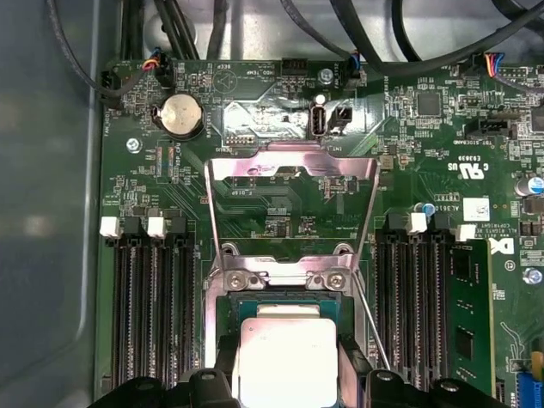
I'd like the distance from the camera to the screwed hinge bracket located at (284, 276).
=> Around 158 millimeters.
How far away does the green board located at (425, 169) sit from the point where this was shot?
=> Around 169 millimeters.
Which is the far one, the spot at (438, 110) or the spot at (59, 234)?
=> The spot at (438, 110).
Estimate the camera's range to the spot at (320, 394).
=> Around 146 millimeters.
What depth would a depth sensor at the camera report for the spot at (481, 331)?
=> Around 136 millimeters.
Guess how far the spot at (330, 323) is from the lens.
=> Around 150 millimeters.
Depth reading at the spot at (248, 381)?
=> Around 147 millimeters.
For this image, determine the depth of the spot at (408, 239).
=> Around 156 millimeters.
